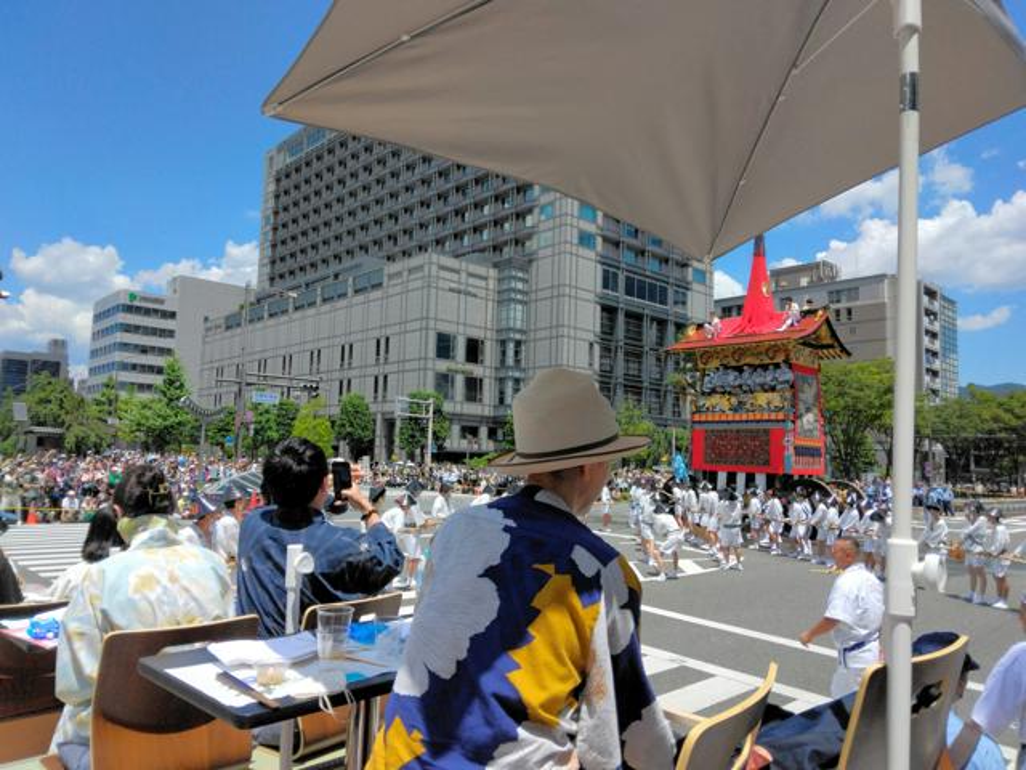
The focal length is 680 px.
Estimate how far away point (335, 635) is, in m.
2.604
